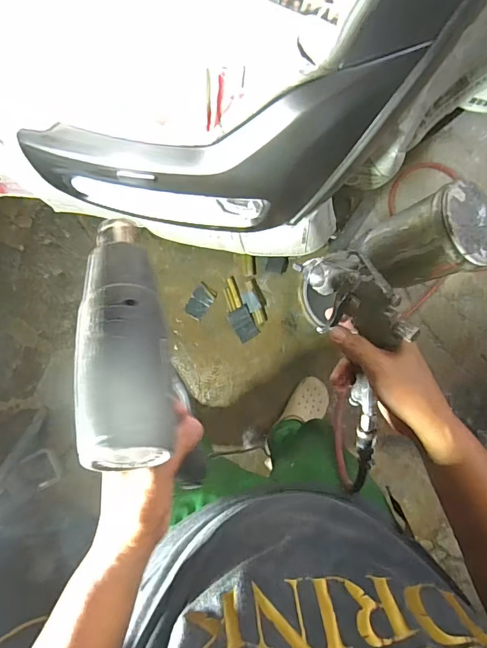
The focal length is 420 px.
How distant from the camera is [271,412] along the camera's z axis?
1.39 m

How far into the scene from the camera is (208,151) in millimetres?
658

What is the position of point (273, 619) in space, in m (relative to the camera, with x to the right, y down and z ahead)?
(0.020, 0.197, 0.280)

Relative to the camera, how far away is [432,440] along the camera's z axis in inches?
15.17

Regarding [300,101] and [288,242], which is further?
[288,242]

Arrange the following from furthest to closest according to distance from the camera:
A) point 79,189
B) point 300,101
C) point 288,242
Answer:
point 288,242, point 79,189, point 300,101

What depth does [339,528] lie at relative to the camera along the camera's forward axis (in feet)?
1.17

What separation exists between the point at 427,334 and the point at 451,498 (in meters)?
1.12

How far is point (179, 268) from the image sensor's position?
1413 mm

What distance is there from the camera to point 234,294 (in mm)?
1391

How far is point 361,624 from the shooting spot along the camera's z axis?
28.1 centimetres

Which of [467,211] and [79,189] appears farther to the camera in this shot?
[79,189]

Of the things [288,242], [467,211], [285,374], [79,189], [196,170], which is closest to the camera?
[467,211]

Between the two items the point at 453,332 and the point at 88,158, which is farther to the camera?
the point at 453,332

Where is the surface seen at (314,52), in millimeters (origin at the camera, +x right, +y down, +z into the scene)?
(88, -338, 524)

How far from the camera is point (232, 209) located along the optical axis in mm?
786

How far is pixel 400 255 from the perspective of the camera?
0.40m

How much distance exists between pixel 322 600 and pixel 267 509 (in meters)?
0.10

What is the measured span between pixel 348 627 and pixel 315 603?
0.03m

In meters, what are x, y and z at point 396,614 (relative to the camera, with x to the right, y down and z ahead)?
(0.102, 0.194, 0.282)

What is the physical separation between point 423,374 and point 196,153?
48.1 centimetres

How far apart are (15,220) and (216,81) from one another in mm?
1172

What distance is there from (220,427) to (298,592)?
1124 millimetres
